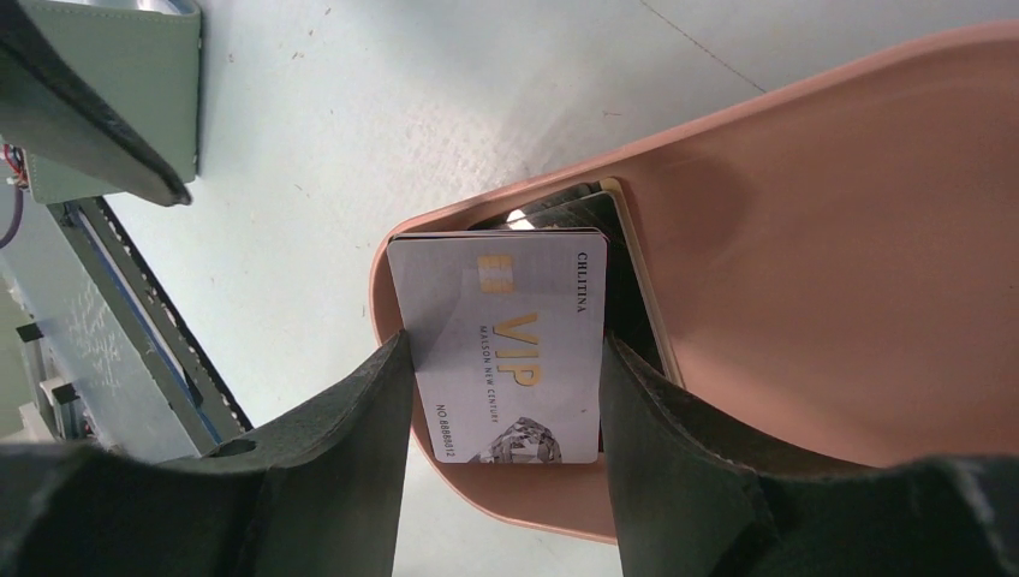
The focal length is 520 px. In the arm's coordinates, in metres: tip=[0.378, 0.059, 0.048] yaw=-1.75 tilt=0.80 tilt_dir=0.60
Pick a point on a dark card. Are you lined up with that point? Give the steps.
Dark card: at (629, 302)
Going straight down, the gripper lands at: (508, 347)
Gap right in the picture ≈ 0.024 m
Gap up in the picture ≈ 0.009 m
Picture right, in the arm's axes = (cos(yaw), sin(yaw)) = (cos(-1.75), sin(-1.75)) = (-0.178, -0.984)
Picture up, in the arm's axes = (-sin(yaw), cos(yaw)) = (0.984, -0.178)
Move = gap right · picture right + gap up · picture up = 0.024 · (-0.178, -0.984) + 0.009 · (0.984, -0.178) = (0.005, -0.025) m
New position = tip + move = (0.378, 0.059) + (0.005, -0.025) = (0.383, 0.034) m
Distance to move = √(0.005² + (-0.025)²) = 0.025 m
Lined up (within 0.02 m)? 0.025 ≥ 0.02, so no
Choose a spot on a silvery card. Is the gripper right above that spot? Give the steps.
Silvery card: at (505, 302)
Going straight down, the gripper lands at: (508, 347)
Gap right in the picture ≈ 0.003 m
Gap up in the picture ≈ 0.017 m
Picture right, in the arm's axes = (cos(yaw), sin(yaw)) = (cos(-1.75), sin(-1.75)) = (-0.178, -0.984)
Picture up, in the arm's axes = (-sin(yaw), cos(yaw)) = (0.984, -0.178)
Move = gap right · picture right + gap up · picture up = 0.003 · (-0.178, -0.984) + 0.017 · (0.984, -0.178) = (0.016, -0.006) m
New position = tip + move = (0.378, 0.059) + (0.016, -0.006) = (0.394, 0.053) m
Distance to move = √(0.016² + (-0.006)²) = 0.017 m
Lined up (within 0.02 m)? 0.017 < 0.02, so yes
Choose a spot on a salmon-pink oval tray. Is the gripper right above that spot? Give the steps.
Salmon-pink oval tray: at (841, 241)
Going straight down, the gripper lands at: (508, 347)
Gap right in the picture ≈ 0.074 m
Gap up in the picture ≈ 0.037 m
Picture right, in the arm's axes = (cos(yaw), sin(yaw)) = (cos(-1.75), sin(-1.75)) = (-0.178, -0.984)
Picture up, in the arm's axes = (-sin(yaw), cos(yaw)) = (0.984, -0.178)
Move = gap right · picture right + gap up · picture up = 0.074 · (-0.178, -0.984) + 0.037 · (0.984, -0.178) = (0.023, -0.079) m
New position = tip + move = (0.378, 0.059) + (0.023, -0.079) = (0.401, -0.020) m
Distance to move = √(0.023² + (-0.079)²) = 0.082 m
Lined up (within 0.02 m)? 0.082 ≥ 0.02, so no
